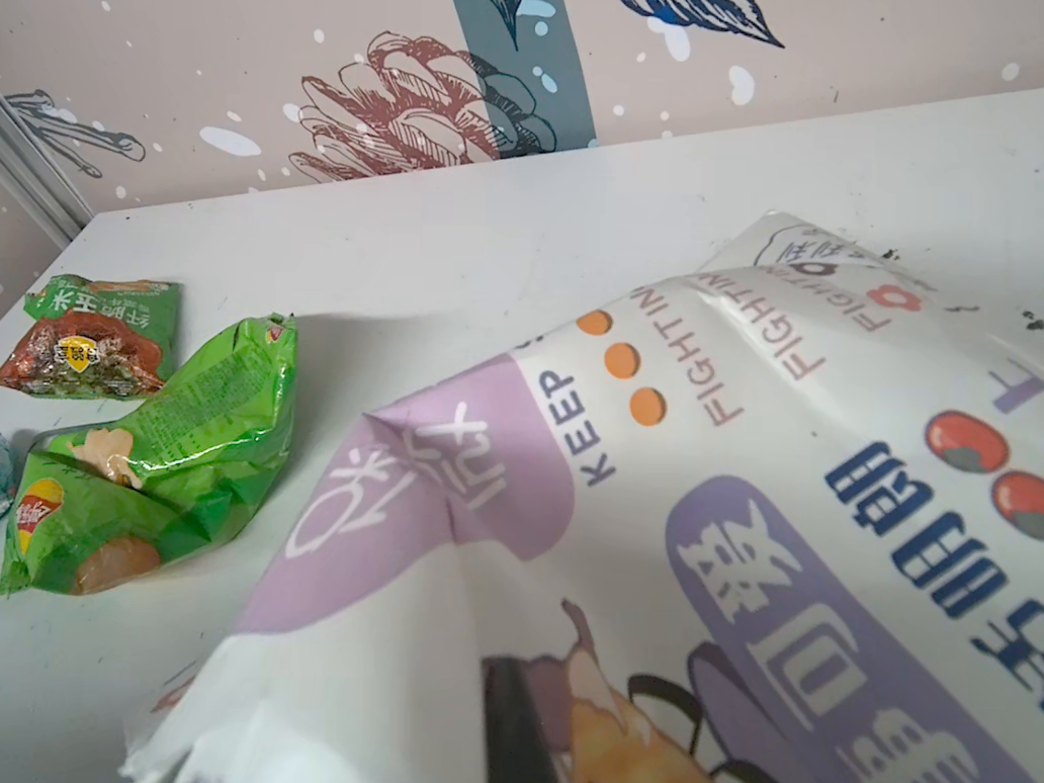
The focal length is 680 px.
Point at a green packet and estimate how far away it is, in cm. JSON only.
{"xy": [139, 492], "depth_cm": 36.4}
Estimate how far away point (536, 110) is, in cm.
56.4
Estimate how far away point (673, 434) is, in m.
0.147
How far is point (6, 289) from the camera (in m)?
0.763
